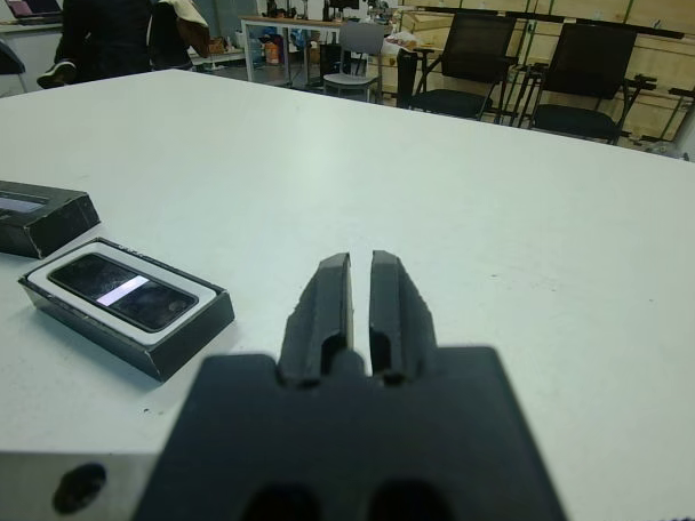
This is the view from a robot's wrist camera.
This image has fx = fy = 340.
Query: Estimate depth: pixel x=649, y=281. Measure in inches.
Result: 9.2 inches
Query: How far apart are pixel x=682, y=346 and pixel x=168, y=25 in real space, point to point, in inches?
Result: 96.4 inches
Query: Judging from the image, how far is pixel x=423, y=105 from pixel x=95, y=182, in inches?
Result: 82.6 inches
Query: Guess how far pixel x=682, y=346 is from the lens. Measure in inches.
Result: 7.3 inches
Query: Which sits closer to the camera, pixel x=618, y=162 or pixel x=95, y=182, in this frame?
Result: Pixel x=95, y=182
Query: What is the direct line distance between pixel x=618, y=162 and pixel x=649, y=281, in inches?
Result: 10.4 inches
